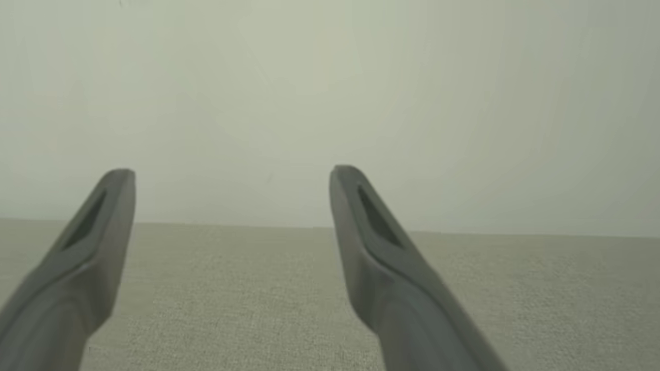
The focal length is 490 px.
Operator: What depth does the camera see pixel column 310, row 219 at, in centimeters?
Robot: Somewhere near 69 cm.
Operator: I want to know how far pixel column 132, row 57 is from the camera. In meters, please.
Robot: Approximately 0.64 m.
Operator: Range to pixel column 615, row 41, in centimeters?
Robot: Roughly 60 cm from the viewpoint.
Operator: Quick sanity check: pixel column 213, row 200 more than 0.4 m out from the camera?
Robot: Yes.
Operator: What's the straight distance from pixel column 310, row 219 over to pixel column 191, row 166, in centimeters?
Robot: roughly 19 cm
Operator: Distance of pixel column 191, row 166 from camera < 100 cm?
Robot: Yes.
